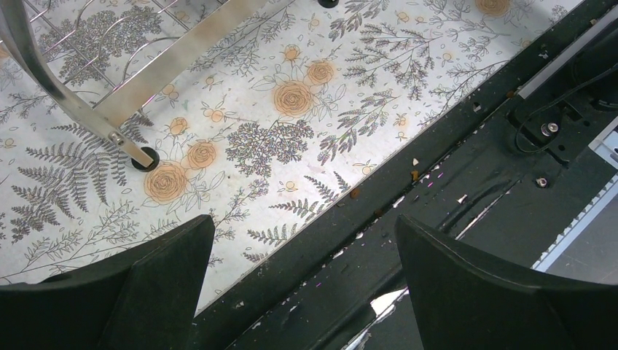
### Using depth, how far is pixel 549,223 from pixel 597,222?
4.6 cm.

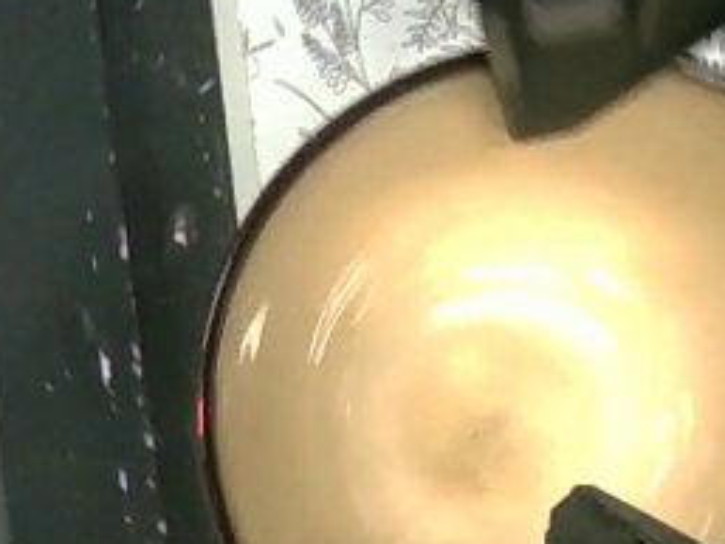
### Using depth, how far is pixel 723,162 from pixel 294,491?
9.8 cm.

